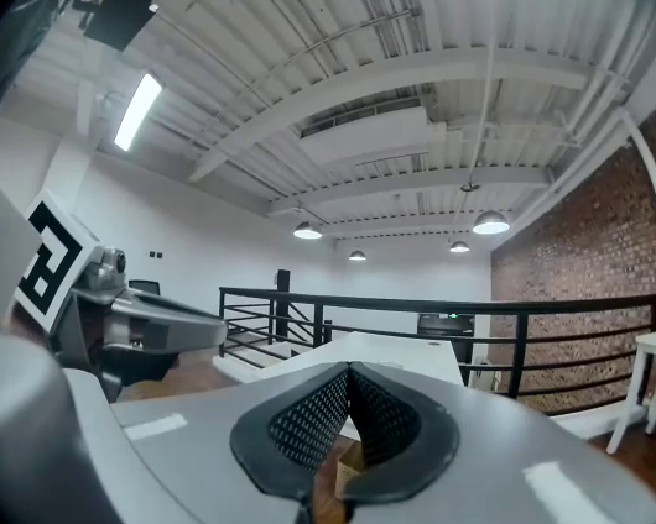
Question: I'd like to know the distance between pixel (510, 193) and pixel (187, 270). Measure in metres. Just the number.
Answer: 6.41

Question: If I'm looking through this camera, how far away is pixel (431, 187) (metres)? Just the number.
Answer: 2.65

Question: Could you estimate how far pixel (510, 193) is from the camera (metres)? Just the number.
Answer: 2.67

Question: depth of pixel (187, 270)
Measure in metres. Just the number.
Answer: 2.99

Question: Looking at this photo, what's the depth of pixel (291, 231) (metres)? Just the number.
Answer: 5.30

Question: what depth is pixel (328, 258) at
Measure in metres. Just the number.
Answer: 6.89

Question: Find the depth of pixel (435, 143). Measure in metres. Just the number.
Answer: 2.12

